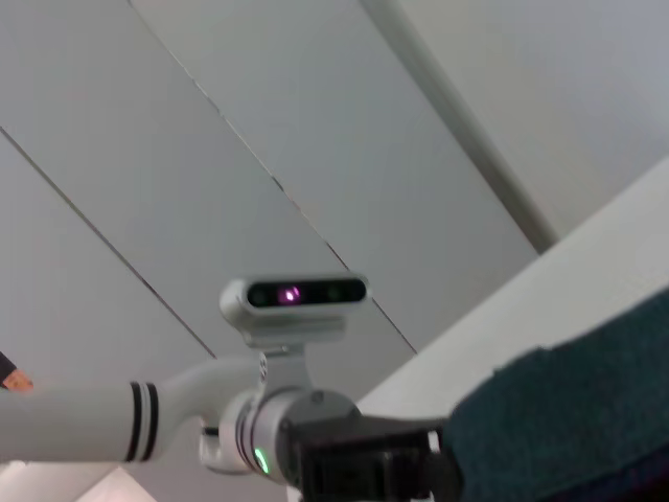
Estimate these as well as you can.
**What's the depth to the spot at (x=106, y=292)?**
about 1324 mm

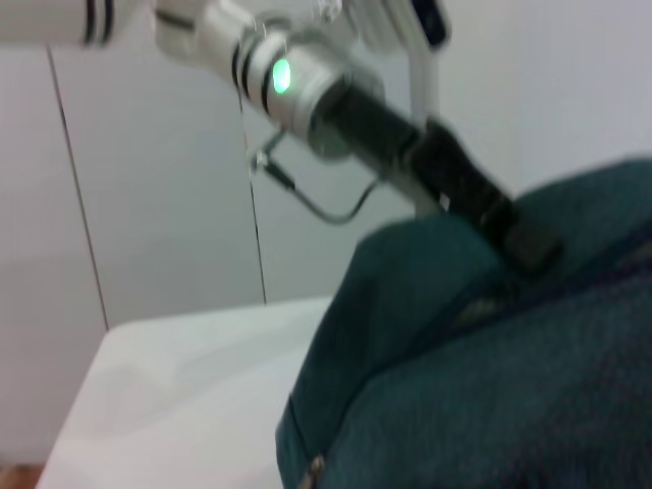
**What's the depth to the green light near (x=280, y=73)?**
about 407 mm

